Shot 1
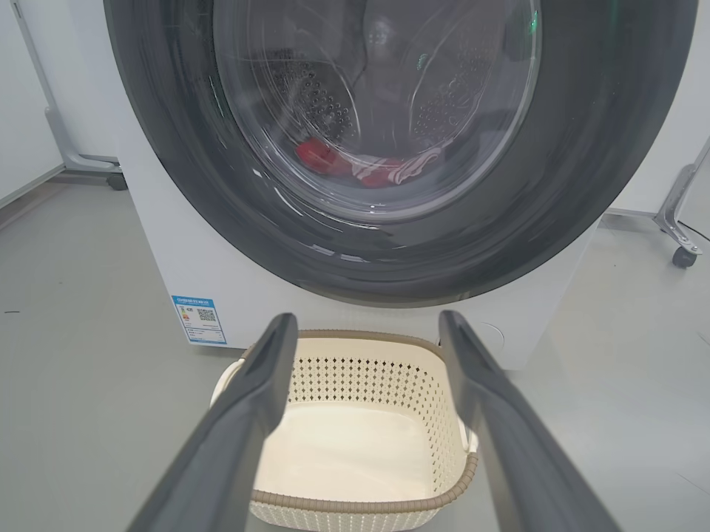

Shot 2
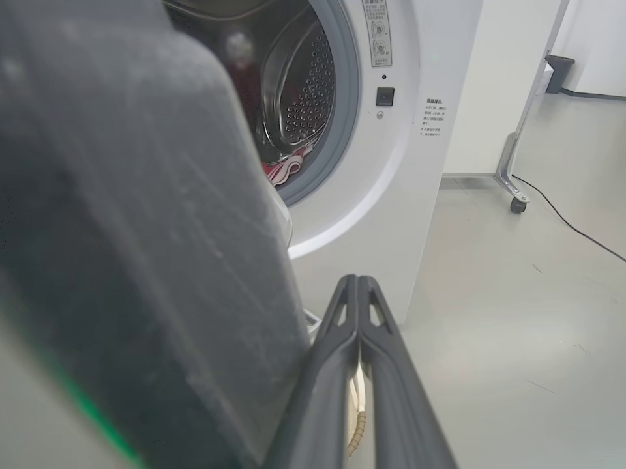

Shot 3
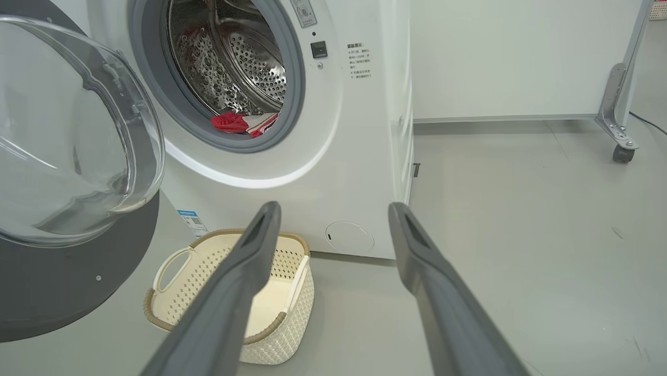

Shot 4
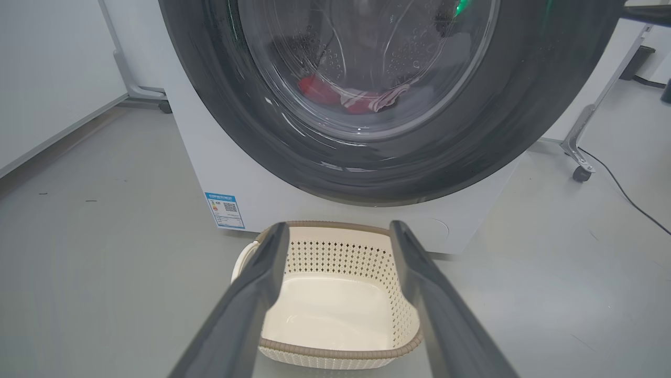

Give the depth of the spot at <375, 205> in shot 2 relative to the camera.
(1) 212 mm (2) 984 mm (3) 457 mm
3
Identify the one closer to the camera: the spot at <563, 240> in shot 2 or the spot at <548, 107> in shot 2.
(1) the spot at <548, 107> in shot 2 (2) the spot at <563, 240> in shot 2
2
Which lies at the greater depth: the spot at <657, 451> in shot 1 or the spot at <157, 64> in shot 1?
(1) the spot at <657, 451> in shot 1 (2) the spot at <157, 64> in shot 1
1
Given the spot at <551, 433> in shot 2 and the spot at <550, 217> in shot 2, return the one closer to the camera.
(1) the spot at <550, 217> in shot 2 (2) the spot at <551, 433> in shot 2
2
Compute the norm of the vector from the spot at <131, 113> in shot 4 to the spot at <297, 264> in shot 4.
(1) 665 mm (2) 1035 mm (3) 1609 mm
2
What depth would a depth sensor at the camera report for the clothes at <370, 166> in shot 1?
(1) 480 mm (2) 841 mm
1
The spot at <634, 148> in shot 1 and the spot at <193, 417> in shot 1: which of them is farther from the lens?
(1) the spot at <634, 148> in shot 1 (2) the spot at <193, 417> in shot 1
2
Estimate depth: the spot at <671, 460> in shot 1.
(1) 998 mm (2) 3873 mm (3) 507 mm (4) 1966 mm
3
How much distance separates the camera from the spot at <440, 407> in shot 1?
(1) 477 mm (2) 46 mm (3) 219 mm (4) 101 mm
1
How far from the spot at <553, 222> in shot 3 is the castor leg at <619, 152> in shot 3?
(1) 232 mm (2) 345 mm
2
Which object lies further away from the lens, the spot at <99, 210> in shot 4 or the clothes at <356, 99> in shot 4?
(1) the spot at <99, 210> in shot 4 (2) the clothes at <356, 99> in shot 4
1
